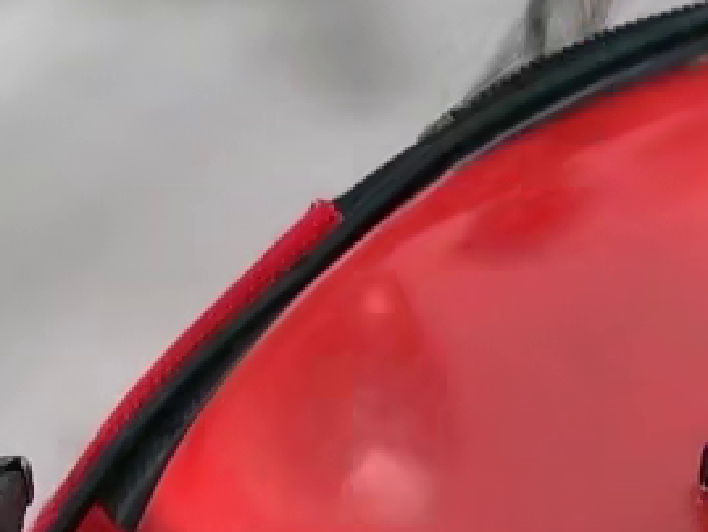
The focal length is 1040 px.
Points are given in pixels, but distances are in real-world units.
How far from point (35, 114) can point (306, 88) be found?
0.168 ft

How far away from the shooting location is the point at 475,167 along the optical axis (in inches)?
5.39

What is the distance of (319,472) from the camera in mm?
112

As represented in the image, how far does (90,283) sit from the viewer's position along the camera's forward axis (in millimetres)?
168

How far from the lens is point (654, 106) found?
14.1cm

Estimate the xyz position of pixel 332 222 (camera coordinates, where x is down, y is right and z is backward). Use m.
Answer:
(-0.005, -0.003, -0.132)

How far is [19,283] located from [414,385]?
8.1 cm

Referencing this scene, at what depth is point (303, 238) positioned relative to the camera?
0.429 ft

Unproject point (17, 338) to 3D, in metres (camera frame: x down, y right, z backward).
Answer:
(0.011, -0.054, -0.162)

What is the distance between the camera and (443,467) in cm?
11.2

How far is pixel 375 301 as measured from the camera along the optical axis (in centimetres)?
12.5

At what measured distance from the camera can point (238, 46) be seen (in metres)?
0.198

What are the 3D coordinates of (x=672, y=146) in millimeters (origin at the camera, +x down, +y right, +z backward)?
(-14, 39, -136)

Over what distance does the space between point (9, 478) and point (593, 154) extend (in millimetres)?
83

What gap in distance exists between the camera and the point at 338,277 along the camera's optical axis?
12.7 cm
